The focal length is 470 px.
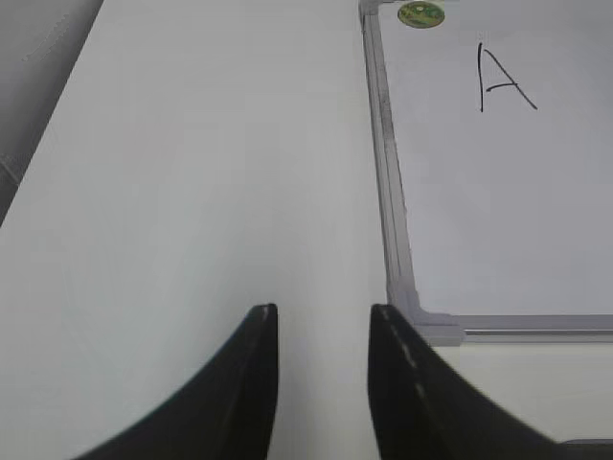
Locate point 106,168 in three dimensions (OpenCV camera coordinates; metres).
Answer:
(-0.193, -0.045, 0.459)

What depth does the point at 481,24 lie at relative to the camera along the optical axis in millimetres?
566

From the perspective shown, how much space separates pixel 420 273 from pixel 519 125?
20.2 cm

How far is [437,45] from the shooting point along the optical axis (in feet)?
1.793

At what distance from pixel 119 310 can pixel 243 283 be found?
0.099 metres

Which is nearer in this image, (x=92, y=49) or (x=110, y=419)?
(x=110, y=419)

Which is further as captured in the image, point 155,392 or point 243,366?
point 155,392

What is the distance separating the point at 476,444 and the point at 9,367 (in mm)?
383

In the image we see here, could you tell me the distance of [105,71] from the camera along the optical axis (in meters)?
0.540

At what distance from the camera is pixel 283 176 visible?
449mm

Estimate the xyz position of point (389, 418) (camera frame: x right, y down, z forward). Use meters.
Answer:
(0.017, 0.041, 0.096)

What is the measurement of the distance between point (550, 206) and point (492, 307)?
0.117 m

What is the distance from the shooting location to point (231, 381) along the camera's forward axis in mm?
83

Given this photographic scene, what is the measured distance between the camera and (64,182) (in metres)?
0.449

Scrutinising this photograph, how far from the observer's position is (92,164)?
46.1cm

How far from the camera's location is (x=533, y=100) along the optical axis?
491mm

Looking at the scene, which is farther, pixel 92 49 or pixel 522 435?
pixel 92 49

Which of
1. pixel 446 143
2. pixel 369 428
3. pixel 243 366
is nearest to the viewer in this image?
pixel 243 366

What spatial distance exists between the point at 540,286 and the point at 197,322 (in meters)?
0.271

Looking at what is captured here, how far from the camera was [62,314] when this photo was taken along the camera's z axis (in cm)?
37.4

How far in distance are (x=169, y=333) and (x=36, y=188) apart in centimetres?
20.3

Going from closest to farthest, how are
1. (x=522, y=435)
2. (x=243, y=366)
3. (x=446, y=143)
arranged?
(x=522, y=435) → (x=243, y=366) → (x=446, y=143)

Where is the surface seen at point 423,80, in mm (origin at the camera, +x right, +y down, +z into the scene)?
(127, -145, 514)
